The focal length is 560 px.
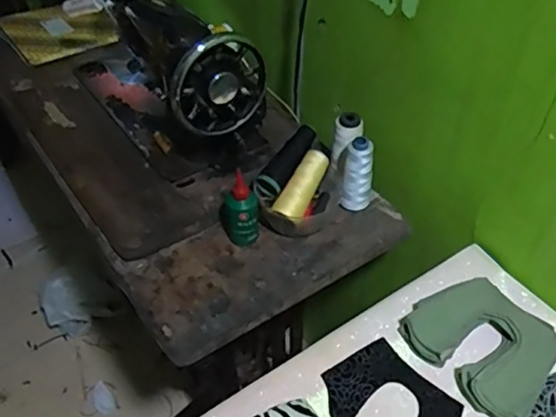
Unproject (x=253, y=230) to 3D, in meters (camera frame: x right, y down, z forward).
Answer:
(-0.032, 0.032, 0.764)

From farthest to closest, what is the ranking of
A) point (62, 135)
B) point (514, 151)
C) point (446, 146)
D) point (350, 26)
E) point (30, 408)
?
point (30, 408), point (62, 135), point (350, 26), point (446, 146), point (514, 151)

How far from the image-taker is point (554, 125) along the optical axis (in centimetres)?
59.7

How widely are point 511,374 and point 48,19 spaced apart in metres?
1.060

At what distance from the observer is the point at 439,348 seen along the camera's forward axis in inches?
24.63

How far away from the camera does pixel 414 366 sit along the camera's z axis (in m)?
0.631

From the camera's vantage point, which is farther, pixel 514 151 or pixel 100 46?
pixel 100 46

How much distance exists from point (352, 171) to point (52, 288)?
3.108 feet

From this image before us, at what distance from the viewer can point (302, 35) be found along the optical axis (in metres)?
0.883

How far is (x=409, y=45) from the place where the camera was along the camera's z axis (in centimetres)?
75.3

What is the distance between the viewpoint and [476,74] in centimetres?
66.8

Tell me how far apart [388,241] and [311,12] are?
0.358 m

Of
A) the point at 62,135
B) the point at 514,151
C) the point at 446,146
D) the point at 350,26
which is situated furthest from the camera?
the point at 62,135

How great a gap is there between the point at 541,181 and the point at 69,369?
1.240m

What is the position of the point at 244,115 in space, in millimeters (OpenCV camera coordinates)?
(-44, -126, 800)

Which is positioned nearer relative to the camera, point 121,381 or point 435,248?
point 435,248

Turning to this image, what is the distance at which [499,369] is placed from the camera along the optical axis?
603 millimetres

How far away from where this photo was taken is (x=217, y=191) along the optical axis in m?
0.826

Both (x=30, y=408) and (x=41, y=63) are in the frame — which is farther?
(x=30, y=408)

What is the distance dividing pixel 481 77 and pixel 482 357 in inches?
13.05

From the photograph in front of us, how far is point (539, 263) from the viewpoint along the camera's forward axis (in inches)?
26.91

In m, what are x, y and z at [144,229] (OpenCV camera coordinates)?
(-0.181, 0.032, 0.784)

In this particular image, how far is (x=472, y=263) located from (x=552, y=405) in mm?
208
